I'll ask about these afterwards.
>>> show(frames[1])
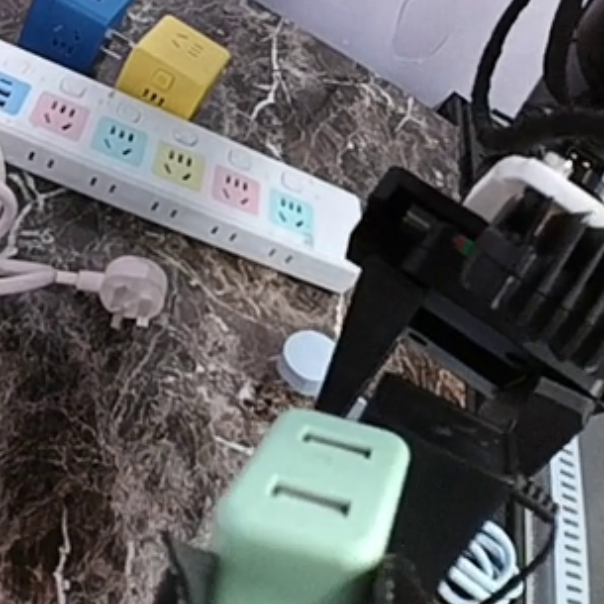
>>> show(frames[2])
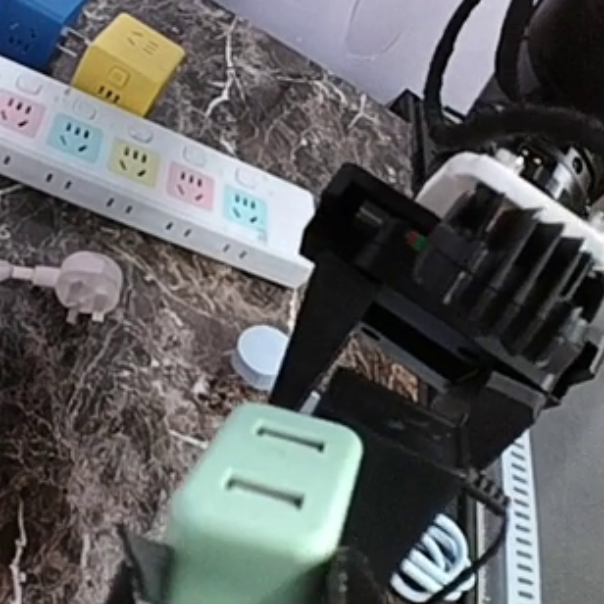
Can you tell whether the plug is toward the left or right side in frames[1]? left
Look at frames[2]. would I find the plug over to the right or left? left
